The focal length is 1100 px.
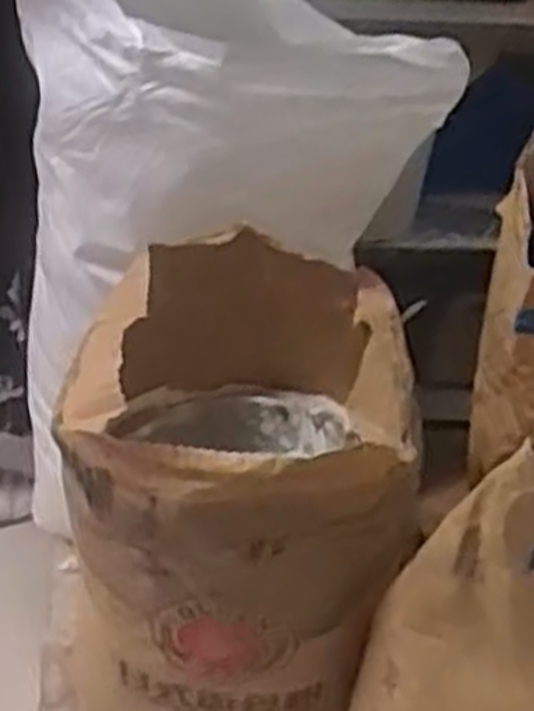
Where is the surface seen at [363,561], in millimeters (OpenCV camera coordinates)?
(85, 184, 1008)

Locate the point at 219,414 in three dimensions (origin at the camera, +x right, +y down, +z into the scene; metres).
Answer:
(-0.052, 0.064, 1.202)

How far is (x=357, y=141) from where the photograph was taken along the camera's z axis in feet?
3.589

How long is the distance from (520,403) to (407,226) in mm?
525

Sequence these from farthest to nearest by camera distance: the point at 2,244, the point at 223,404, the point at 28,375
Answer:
the point at 28,375 → the point at 2,244 → the point at 223,404

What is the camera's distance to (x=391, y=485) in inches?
37.33

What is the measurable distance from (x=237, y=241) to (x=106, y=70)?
0.669 ft

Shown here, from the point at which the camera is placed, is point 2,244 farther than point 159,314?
Yes

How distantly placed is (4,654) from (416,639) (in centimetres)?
78.3

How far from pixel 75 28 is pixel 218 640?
593mm

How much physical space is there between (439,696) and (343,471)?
217 millimetres

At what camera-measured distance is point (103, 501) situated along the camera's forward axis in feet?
3.143

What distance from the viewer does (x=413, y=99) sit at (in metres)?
1.091

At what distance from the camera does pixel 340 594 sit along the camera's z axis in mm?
1021

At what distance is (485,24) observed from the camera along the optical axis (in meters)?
1.326

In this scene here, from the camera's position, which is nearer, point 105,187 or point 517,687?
point 517,687

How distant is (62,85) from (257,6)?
0.865ft

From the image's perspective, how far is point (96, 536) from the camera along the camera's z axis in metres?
1.008

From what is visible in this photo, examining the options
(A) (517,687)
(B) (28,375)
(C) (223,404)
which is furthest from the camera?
(B) (28,375)

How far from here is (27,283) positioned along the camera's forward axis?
54.58 inches

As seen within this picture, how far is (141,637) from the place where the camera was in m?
1.090

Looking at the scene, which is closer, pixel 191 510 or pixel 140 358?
pixel 191 510

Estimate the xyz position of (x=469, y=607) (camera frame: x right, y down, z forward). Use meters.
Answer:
(0.151, 0.190, 0.860)
